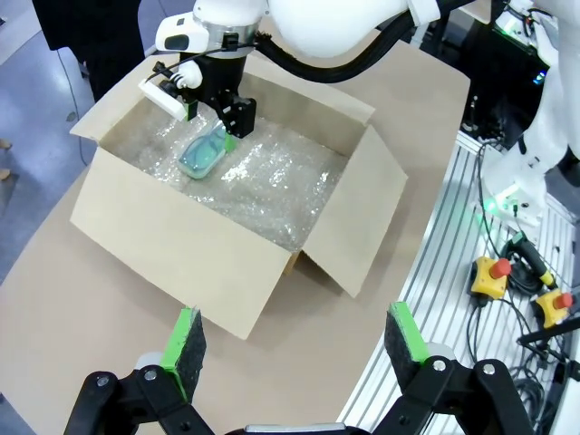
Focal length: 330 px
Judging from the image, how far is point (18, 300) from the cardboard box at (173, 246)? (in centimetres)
32.6 cm

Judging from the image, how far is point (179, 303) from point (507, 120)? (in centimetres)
253.3 cm

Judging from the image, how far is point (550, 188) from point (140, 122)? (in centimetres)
256.6 cm

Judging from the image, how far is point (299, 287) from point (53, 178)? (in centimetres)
169.7 cm

